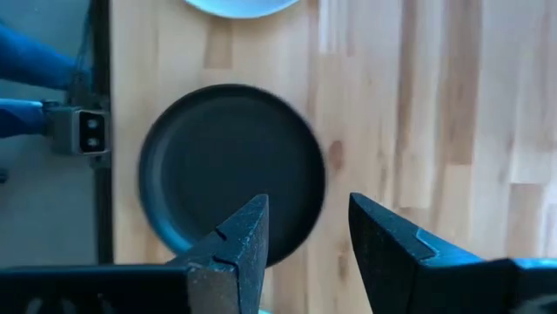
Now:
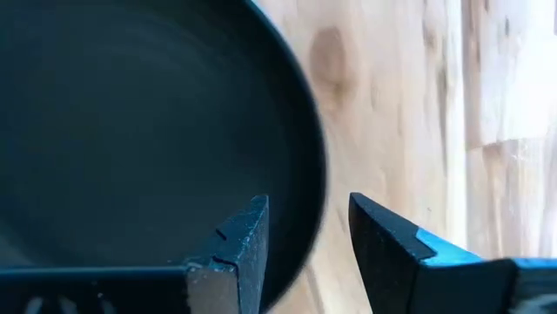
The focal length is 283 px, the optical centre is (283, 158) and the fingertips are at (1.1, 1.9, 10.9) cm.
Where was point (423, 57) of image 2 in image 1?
[375, 160]
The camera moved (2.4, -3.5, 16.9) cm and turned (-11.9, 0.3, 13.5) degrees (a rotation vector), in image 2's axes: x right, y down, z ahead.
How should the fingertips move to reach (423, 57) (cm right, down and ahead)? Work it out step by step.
Same point in image 1: (375, 160)
Lens distortion: small
With the camera's turn undone = (375, 160) rotated by (11.9, -0.3, -13.5) degrees = (367, 79)
Shift in x = 367 − 423 = -56 px
Pixels from centre = 367 − 283 = 84 px
Depth = (focal length × move right − pixels from centre × move ahead) ÷ shift = (283 × 2.4 − 84 × 16.9) ÷ (-56) = (679.2 − 1419.6) ÷ (-56) = -740.4 ÷ (-56) = 13.2 cm
Right of the camera = (x − centre x) × depth ÷ focal length = (423 − 283) × 13.2 ÷ 283 = 6.5 cm
Down from the camera = (y − centre y) × depth ÷ focal length = (57 − 158) × 13.2 ÷ 283 = -4.7 cm
From the fingertips = (right, down, depth) − fingertips = (6.5, -4.7, 13.2) − (1.1, 1.9, 10.9) = (5.4, -6.6, 2.3) cm
Would the fingertips close on that exact spot? no
